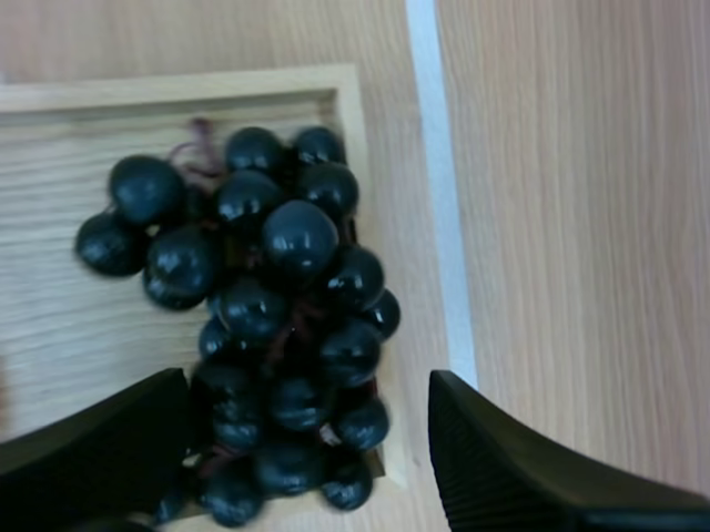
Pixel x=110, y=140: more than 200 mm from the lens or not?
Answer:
no
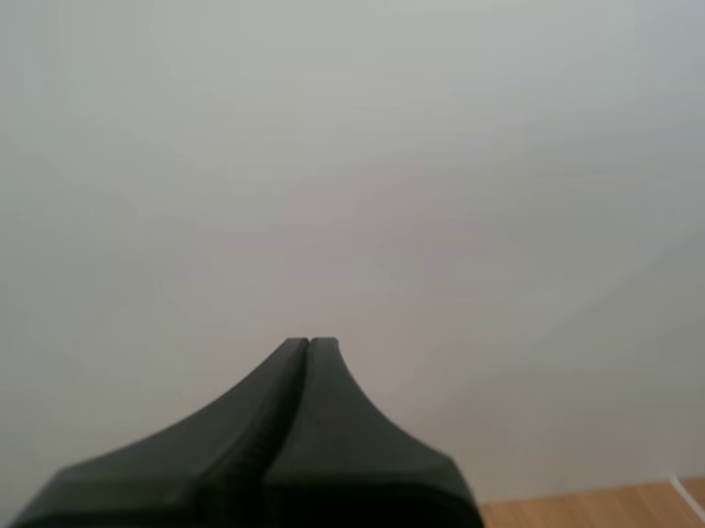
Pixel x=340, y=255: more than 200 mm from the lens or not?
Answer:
yes
